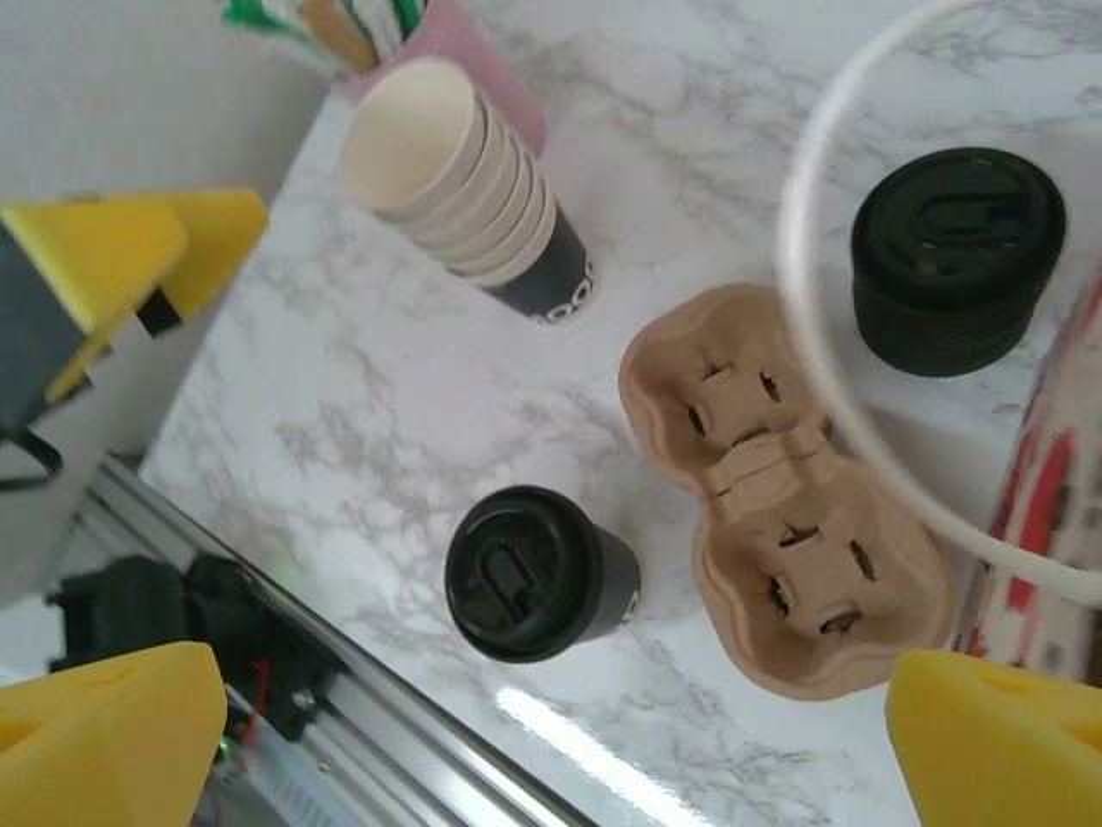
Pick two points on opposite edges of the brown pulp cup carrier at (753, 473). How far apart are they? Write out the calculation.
True span ≈ 21.3 cm
Endpoints: (657, 319), (883, 680)
Apparent span = √((883 - 657)² + (680 - 319)²) = 426 px
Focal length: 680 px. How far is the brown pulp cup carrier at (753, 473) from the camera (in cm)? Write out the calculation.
Depth = focal length · true span / apparent span = 680 · 21.3 / 426 = 34.0 cm
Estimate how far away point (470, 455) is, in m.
0.512
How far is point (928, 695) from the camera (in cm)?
8.4
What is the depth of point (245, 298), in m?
0.693
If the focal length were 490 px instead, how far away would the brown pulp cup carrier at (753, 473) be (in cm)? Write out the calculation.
Depth = focal length · true span / apparent span = 490 · 21.3 / 426 = 24.5 cm
